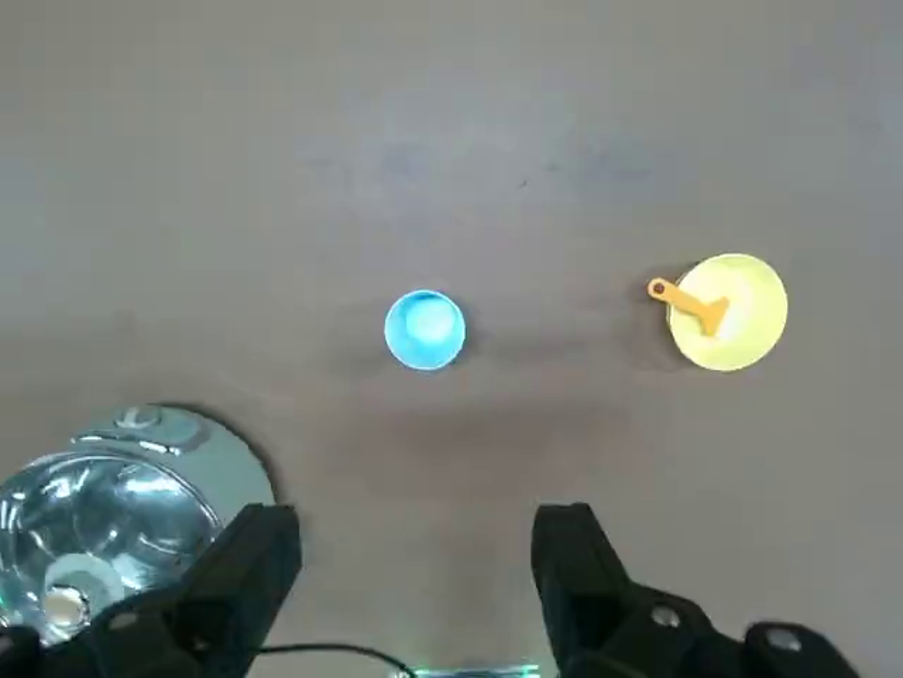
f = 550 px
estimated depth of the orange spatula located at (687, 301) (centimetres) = 56
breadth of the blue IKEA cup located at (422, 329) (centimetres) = 8
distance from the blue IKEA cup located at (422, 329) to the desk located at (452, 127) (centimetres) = 21
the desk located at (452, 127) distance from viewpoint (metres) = 0.56
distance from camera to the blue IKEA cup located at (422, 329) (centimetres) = 59
